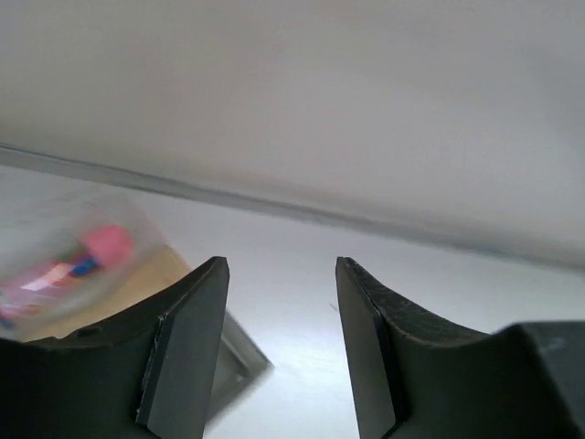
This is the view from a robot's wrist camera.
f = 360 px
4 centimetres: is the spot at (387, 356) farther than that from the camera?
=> Yes
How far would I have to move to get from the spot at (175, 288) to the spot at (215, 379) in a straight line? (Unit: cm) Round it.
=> 31 centimetres
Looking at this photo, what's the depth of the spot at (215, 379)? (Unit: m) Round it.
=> 0.37 metres
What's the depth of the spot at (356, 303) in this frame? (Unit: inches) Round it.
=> 4 inches
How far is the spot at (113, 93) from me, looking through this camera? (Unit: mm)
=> 354 millimetres
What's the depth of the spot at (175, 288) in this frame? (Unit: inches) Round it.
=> 4 inches
